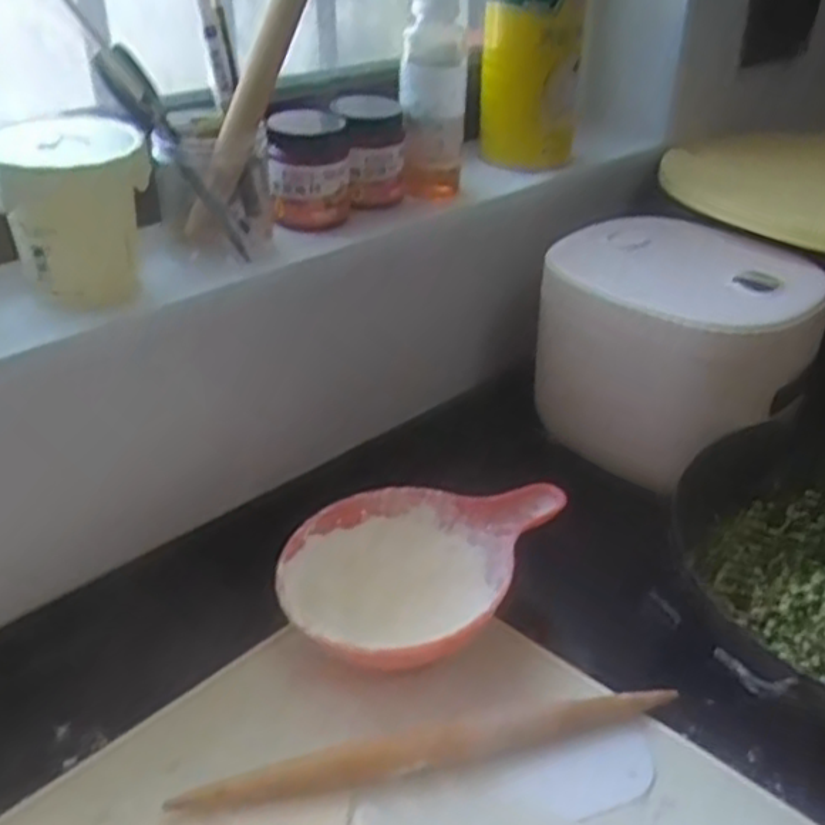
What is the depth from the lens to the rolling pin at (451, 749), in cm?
58.9
